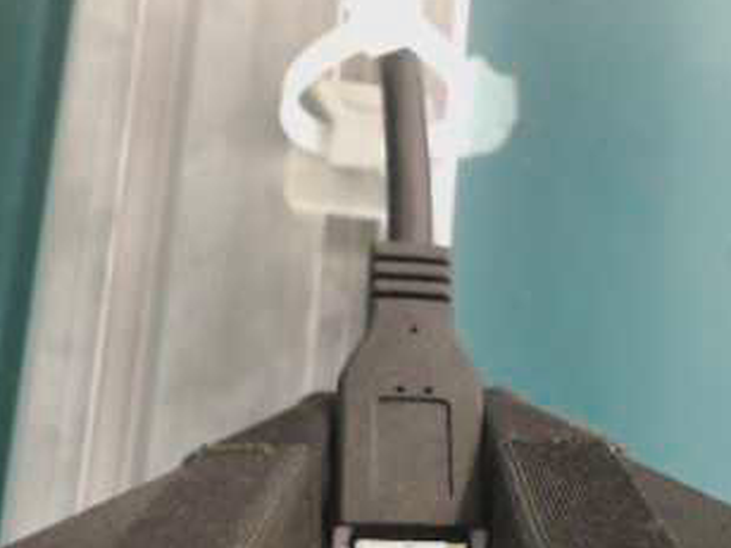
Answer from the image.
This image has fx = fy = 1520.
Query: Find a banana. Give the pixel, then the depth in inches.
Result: banana not found
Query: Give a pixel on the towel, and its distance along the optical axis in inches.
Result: no towel in view
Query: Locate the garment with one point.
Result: can't see any garment
Query: Does the photo show a rail? Reply YES or NO.
Result: YES
Query: Give an estimate of the distance between the spot at pixel (27,122) and the spot at pixel (546,318). (Unit: inches)
Result: 3.6 in
